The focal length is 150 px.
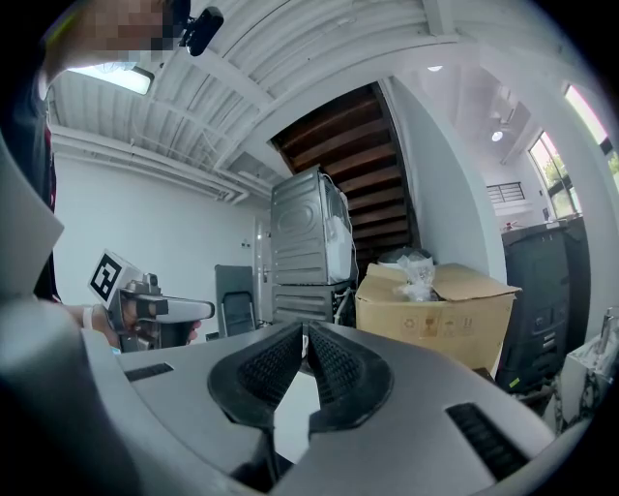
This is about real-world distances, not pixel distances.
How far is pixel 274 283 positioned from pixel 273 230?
0.421 meters

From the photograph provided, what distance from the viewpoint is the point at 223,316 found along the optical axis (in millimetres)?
1762

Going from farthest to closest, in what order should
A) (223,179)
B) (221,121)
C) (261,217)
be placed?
(261,217) > (223,179) > (221,121)

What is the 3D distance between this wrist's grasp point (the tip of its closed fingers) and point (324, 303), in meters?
0.794

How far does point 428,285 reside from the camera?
1.438 ft

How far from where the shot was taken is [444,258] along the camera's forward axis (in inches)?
37.82

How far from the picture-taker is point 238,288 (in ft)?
6.869

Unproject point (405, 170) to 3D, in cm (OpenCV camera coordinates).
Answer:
(115.2, -92.0, 143.8)

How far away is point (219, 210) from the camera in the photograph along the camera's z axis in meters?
2.213

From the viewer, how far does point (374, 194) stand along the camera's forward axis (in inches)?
69.17

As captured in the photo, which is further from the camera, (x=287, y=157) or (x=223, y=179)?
(x=223, y=179)

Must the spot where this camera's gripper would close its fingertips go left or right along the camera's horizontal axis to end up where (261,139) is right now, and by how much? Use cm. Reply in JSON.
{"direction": "left", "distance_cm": 51.1}

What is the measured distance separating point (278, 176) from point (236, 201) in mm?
848

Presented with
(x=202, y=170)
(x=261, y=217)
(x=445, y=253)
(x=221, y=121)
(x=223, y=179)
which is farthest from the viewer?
(x=261, y=217)

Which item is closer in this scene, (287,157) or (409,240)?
(287,157)

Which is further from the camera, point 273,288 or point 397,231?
point 397,231

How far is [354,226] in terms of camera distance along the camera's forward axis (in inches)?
88.79

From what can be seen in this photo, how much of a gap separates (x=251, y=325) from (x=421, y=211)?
2949 mm

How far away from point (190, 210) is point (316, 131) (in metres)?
2.054

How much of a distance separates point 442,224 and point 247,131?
198.3cm

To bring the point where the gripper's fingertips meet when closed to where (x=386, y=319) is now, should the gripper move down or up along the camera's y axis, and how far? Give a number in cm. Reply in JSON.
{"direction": "down", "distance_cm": 18.0}

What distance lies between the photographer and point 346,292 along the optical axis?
919mm

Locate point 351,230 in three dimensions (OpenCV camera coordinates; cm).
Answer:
(36.2, -14.6, 121.5)

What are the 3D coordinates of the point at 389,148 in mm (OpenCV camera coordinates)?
(865, -1063, 1286)

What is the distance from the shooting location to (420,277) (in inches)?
18.36

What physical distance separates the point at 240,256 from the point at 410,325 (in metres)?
2.579

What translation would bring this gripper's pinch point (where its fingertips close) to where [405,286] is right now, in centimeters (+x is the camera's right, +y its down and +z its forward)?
(37.3, 9.6, 37.9)
